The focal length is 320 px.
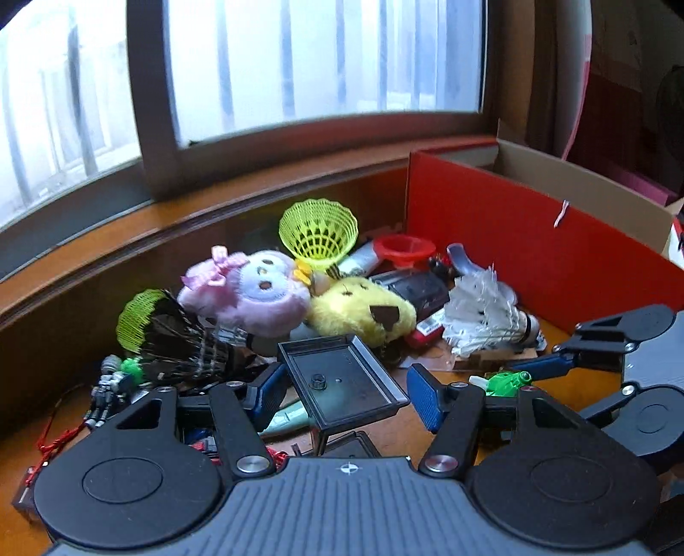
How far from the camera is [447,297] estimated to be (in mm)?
297

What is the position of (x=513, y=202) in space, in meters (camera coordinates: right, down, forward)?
(0.154, -0.085, 0.266)

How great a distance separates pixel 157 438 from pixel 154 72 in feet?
1.152

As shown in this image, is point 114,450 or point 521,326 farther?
point 521,326

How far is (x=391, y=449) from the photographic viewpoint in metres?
0.192

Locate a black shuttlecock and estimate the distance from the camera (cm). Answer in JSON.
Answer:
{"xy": [180, 342], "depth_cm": 19.0}

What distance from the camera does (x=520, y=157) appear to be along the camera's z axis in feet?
1.438

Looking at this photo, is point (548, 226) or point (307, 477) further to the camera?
point (548, 226)

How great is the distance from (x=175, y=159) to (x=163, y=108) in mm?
62

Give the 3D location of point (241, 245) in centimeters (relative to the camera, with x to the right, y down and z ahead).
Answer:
(-9.9, -4.3, 28.1)

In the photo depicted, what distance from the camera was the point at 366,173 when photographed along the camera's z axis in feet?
1.188

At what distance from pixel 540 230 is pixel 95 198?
0.479 m

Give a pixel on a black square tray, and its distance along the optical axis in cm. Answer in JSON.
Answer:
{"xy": [342, 381], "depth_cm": 15.7}

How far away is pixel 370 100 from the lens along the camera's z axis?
0.598 metres

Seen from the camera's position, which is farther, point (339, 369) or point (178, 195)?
point (178, 195)

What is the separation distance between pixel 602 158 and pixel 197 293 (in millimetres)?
1029

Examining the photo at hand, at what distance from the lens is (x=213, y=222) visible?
267 millimetres

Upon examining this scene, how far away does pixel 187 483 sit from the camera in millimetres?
47

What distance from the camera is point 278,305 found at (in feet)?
0.674
